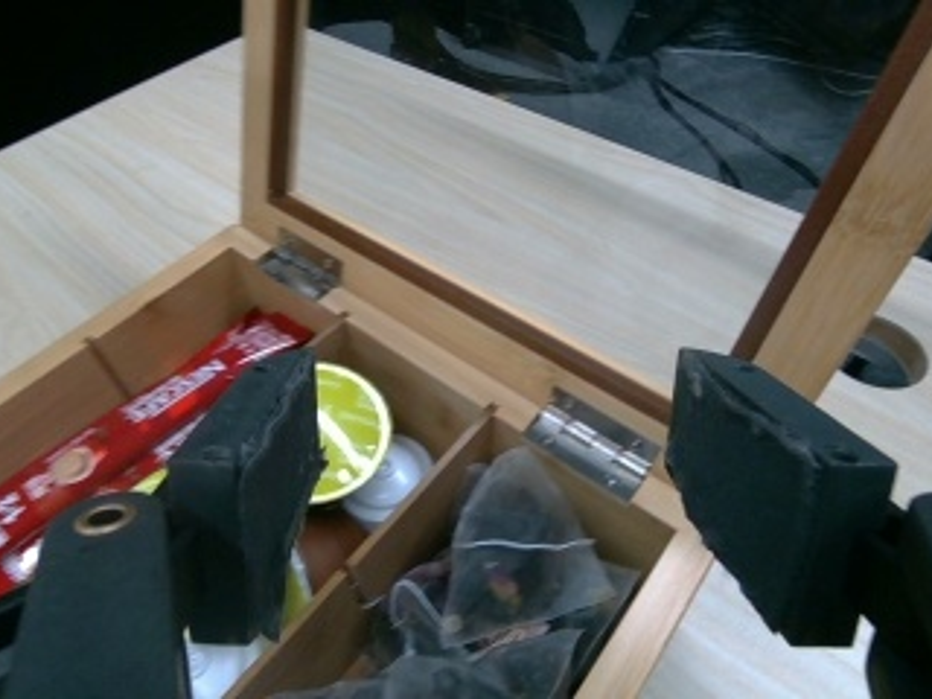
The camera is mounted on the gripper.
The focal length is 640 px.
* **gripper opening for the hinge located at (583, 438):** 1.9cm
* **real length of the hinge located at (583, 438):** 3.7cm
